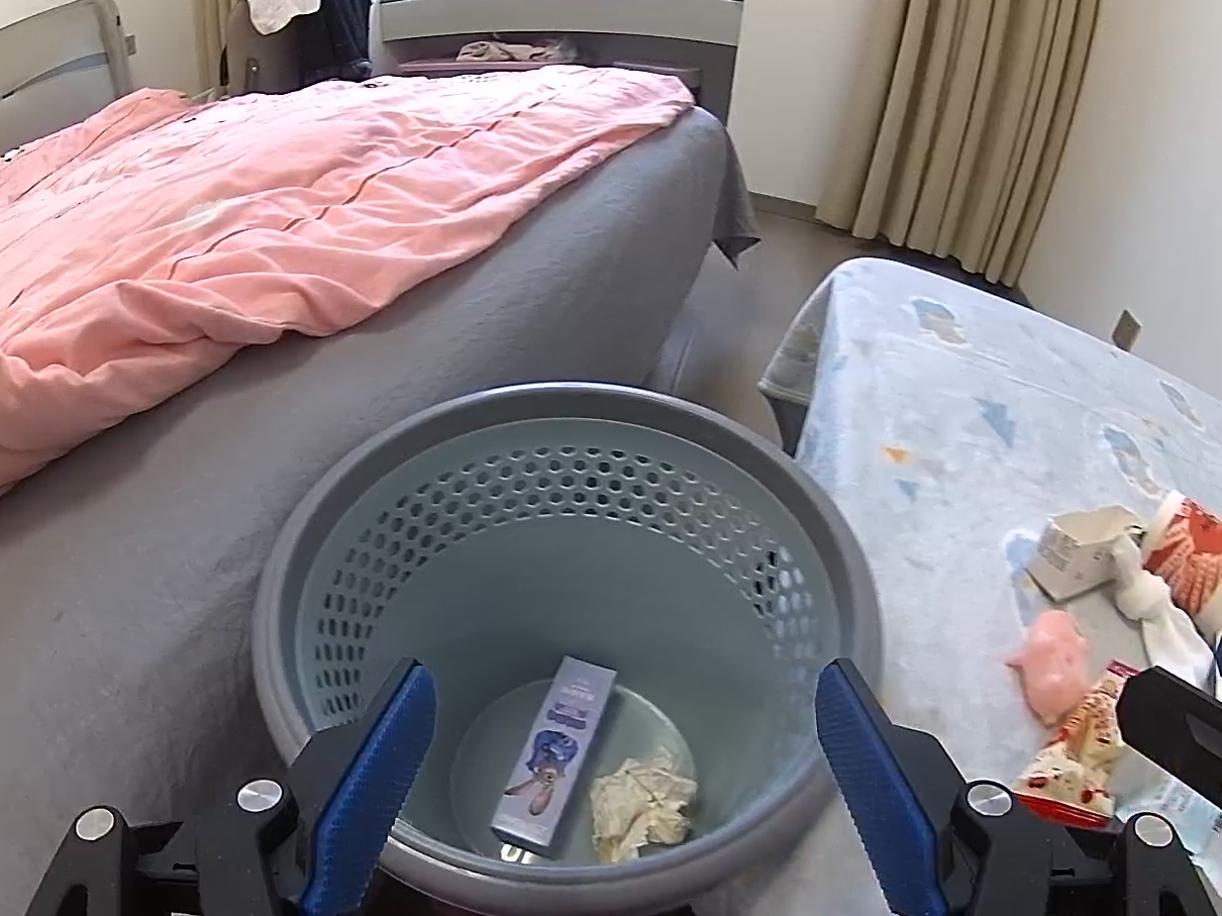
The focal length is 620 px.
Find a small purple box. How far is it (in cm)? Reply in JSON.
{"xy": [555, 760], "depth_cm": 41.3}
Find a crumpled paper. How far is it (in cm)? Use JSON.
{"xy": [643, 806], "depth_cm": 39.3}
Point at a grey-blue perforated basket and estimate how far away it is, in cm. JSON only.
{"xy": [561, 412], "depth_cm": 33.8}
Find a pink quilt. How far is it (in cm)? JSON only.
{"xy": [217, 220], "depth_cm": 34.3}
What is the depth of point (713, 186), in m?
0.957
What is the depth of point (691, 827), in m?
0.395
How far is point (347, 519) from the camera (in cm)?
28.3
